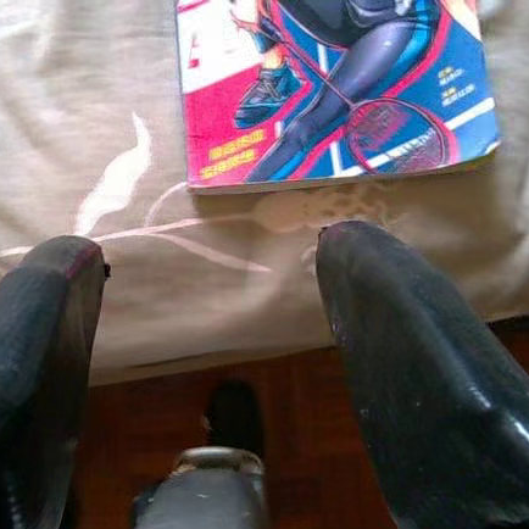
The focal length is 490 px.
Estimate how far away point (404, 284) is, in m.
0.07
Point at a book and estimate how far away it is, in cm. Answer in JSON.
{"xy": [306, 92], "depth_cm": 24.1}
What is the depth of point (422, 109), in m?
0.23
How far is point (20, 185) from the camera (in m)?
0.26
